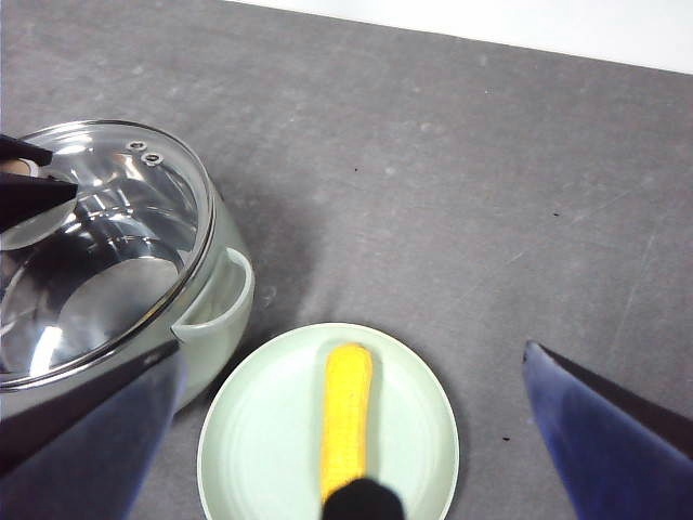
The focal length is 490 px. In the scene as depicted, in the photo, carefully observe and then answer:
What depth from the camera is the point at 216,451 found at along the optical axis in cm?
38.2

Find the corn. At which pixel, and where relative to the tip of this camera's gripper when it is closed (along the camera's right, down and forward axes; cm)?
[347,412], offset (-0.6, 9.1, 23.9)

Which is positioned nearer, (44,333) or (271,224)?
(44,333)

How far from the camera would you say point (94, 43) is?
734mm

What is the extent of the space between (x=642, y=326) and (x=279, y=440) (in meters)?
0.333

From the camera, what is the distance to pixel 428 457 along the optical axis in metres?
0.383

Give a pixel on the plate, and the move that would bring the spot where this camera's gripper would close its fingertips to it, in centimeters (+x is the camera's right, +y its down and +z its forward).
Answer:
(261, 434), offset (-7.6, 11.8, 26.6)

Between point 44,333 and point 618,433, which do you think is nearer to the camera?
point 618,433

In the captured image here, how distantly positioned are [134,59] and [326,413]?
601mm

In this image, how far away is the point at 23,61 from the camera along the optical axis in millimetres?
718

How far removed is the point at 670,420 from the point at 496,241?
42.2 cm

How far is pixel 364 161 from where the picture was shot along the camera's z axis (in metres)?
0.572

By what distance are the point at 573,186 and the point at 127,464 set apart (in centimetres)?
53.2

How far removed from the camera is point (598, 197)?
524 mm

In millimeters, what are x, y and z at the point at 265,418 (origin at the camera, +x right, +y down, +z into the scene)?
(-74, 133, 407)

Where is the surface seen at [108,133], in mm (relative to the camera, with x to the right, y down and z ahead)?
(-206, -104, 410)

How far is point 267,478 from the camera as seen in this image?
38.1 centimetres

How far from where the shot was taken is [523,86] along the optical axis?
63.1 centimetres

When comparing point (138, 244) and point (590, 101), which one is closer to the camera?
point (138, 244)
